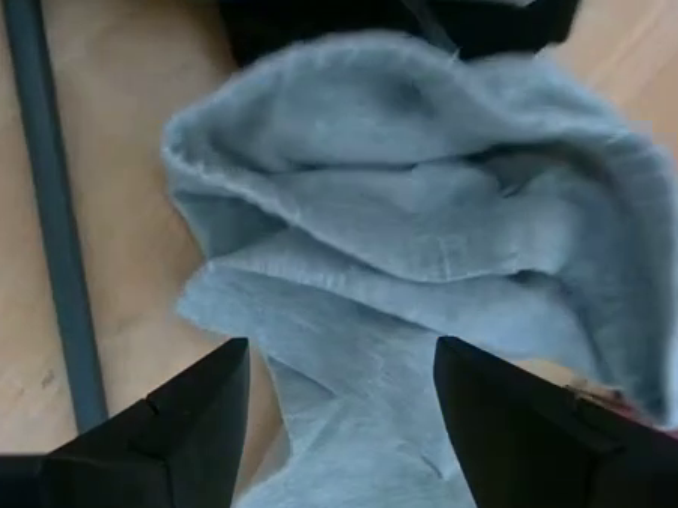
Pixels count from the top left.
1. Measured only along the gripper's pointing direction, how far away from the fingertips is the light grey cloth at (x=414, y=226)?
~1.2 inches
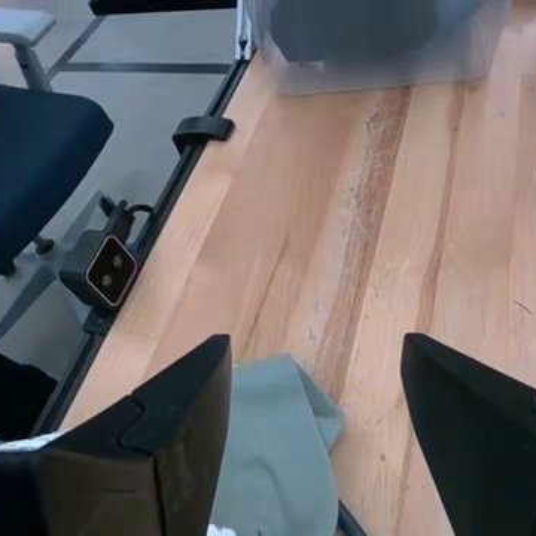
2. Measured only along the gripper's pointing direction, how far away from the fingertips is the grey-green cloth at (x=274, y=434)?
~5.2 inches
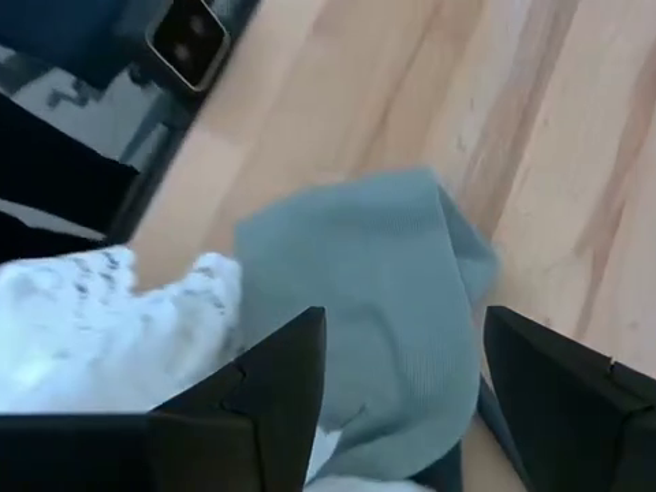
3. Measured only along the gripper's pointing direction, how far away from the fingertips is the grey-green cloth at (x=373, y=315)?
~2.3 inches
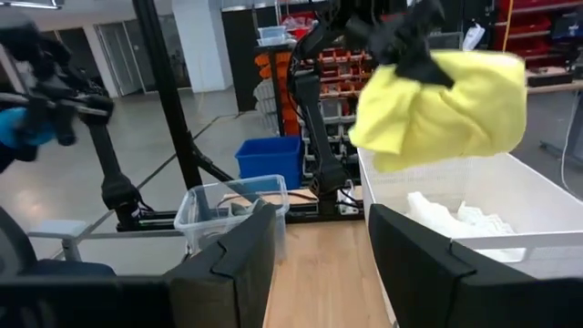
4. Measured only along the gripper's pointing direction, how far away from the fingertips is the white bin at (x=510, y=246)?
~9.4 inches
